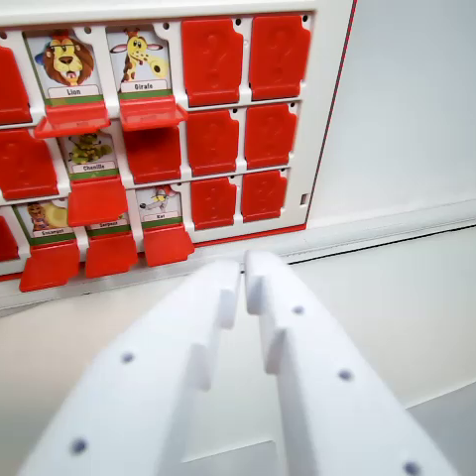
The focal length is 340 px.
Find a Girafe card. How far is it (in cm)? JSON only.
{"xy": [140, 59], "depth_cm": 15.3}
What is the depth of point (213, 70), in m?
0.157
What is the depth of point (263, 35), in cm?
15.3
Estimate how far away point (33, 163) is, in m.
0.164
